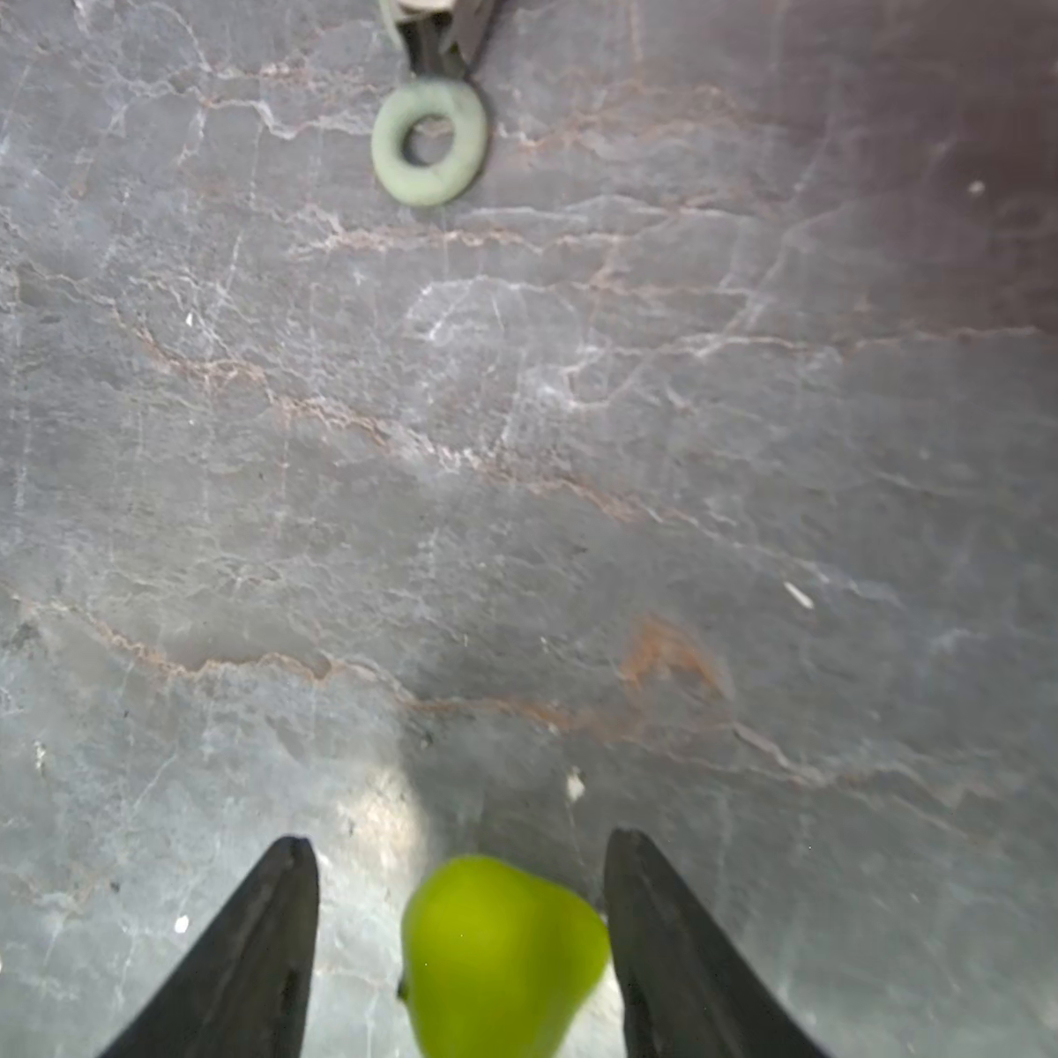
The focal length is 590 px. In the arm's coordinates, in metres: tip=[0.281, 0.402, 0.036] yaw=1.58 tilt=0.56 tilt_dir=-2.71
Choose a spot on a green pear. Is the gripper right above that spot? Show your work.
Green pear: at (503, 938)
Where the gripper would land: (482, 802)
Error right in the image ~ 0.008 m
Error up in the image ~ -0.010 m
Image right, in the arm's axes = (cos(yaw), sin(yaw)) = (cos(1.58), sin(1.58)) = (-0.009, 1.000)
Image up, in the arm's axes = (-sin(yaw), cos(yaw)) = (-1.000, -0.009)
Move = error right * image right + error up * image up = 0.008 * (-0.009, 1.000) + (-0.010) * (-1.000, -0.009) = (0.010, 0.008) m
New position = tip + move = (0.281, 0.402) + (0.010, 0.008) = (0.291, 0.410) m
Length of the move = sqrt(0.010**2 + 0.008**2) = 0.013 m
Lined up (within 0.02 m)? 0.013 < 0.02, so yes
